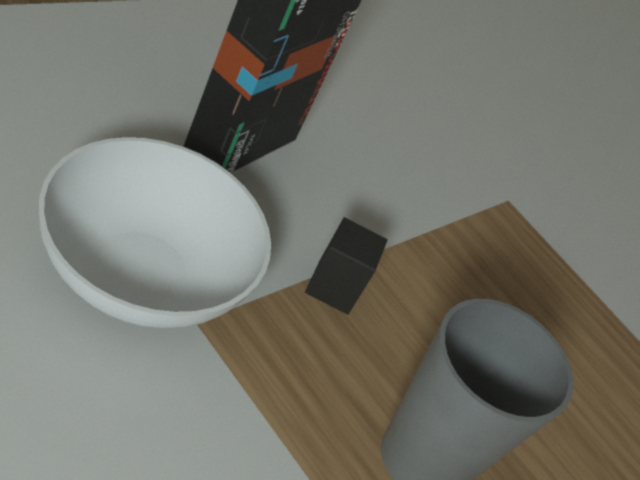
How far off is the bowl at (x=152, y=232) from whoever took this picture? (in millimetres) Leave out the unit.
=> 683
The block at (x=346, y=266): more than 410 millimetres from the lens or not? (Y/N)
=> Y
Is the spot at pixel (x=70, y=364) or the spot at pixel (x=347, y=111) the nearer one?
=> spot at pixel (x=70, y=364)
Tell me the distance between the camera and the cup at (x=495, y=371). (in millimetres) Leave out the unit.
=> 624
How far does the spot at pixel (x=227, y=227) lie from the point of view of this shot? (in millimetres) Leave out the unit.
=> 684
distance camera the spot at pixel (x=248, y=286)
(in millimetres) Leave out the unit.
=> 637
